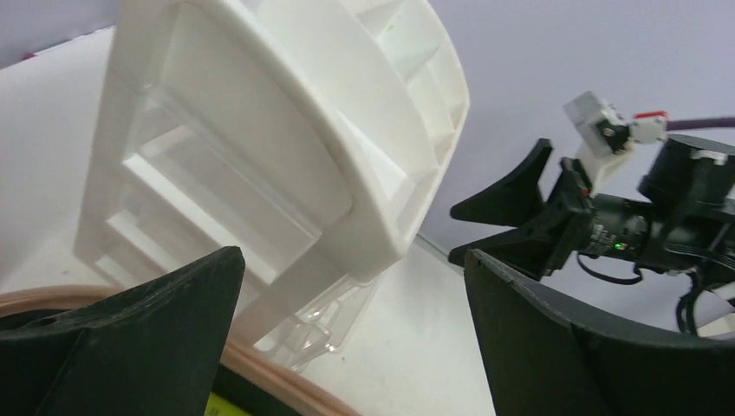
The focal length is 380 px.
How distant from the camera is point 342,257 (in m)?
0.179

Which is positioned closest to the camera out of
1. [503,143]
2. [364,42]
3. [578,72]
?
[364,42]

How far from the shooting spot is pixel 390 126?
0.275m

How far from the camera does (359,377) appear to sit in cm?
38.8

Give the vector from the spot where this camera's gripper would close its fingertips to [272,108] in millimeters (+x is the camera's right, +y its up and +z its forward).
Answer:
(-32, 59, 2)

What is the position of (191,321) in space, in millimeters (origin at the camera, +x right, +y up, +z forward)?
(-50, -31, 107)

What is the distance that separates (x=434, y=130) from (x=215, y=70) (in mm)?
166

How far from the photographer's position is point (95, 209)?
0.767ft

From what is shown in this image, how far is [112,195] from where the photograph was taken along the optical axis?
0.221 m

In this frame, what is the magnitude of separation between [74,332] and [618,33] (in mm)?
533

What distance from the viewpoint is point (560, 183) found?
12.44 inches

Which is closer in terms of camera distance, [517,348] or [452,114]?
[517,348]

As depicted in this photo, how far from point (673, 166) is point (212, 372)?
364 millimetres

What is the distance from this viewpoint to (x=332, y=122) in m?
0.140

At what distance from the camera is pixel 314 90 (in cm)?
13.7

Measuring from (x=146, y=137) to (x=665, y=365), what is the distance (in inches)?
8.95

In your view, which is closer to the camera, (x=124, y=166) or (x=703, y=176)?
(x=124, y=166)

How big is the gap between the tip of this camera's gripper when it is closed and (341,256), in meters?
0.031

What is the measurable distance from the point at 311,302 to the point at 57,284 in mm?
213

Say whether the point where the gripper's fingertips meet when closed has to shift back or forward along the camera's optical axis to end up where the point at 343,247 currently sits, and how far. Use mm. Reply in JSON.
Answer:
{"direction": "forward", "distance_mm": 26}

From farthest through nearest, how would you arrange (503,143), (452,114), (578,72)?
(503,143)
(578,72)
(452,114)

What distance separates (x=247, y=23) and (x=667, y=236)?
35.2 centimetres

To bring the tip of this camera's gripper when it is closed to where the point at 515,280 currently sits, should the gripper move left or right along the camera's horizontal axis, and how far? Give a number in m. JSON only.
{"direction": "right", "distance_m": 0.047}

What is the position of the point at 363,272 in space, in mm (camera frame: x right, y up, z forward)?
(-1, -29, 179)

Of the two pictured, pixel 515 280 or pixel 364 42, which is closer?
pixel 515 280

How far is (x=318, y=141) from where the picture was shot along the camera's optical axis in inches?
5.89

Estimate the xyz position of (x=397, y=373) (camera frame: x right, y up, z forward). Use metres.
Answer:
(0.036, -0.180, 0.419)
